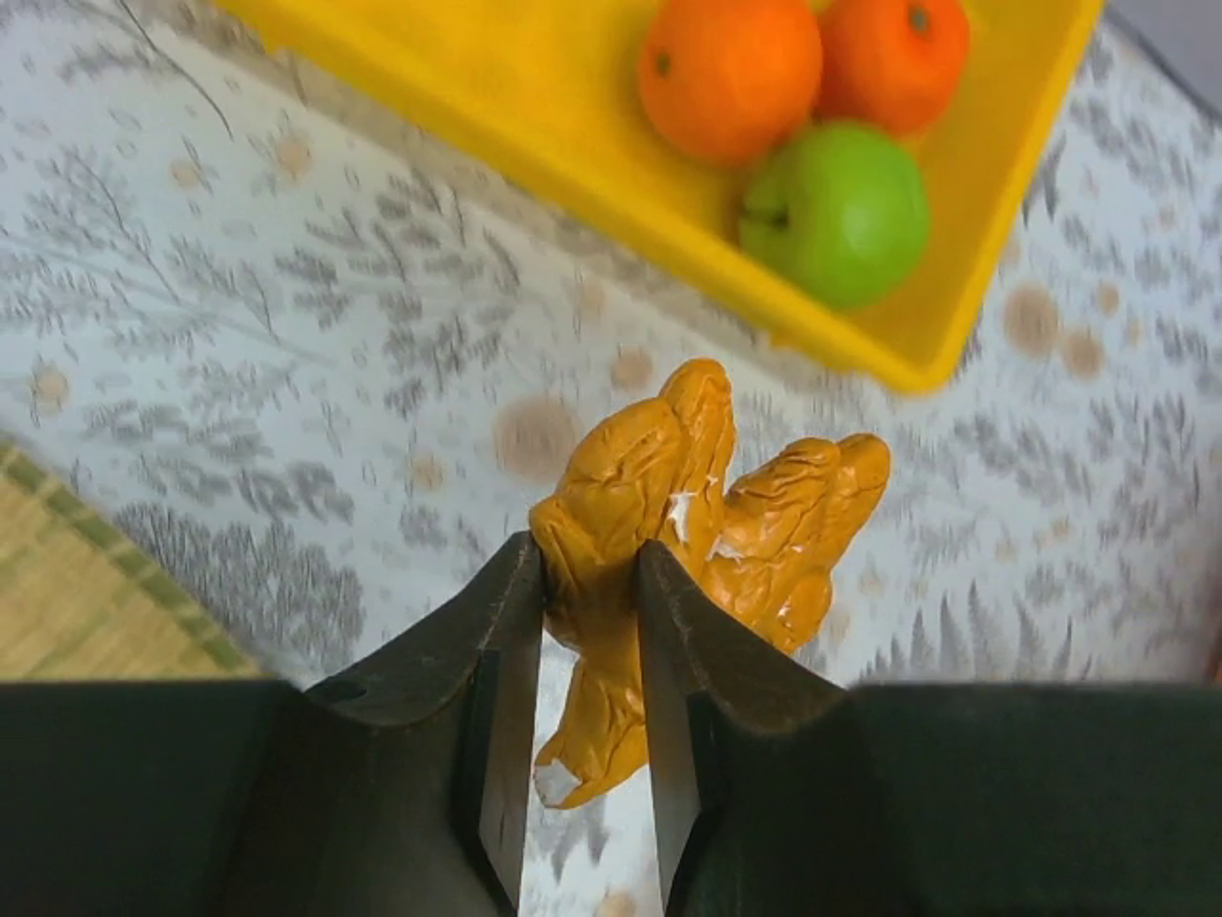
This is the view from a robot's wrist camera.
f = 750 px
**Estimate the camera's range to the bright green ball. Report lengths in millimetres.**
300 millimeters

**What's the actual width across the bright green ball in millimetres?**
77 millimeters

